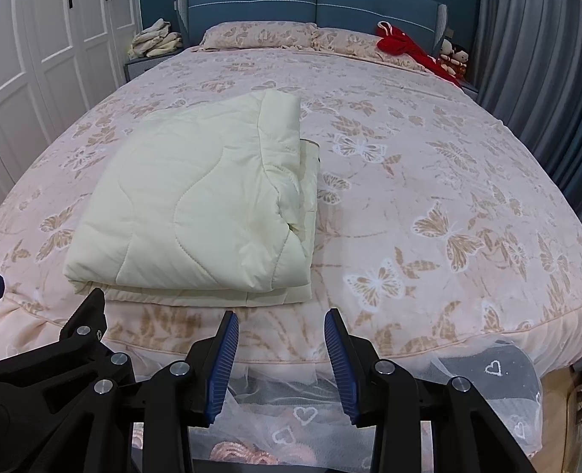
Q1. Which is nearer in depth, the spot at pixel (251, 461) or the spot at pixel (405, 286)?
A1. The closer one is the spot at pixel (251, 461).

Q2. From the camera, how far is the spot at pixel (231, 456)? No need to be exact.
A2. I'd say 17 cm.

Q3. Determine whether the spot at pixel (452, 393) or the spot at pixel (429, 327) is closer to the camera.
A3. The spot at pixel (452, 393) is in front.

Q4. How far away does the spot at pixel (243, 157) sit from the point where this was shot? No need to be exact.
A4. Somewhere near 23 cm.

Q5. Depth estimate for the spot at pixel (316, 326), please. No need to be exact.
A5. I'd estimate 25 cm.

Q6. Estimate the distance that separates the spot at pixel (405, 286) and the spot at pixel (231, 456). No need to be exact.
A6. That's roughly 26 cm.

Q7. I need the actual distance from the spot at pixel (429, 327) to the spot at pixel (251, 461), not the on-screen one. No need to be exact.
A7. 23 cm

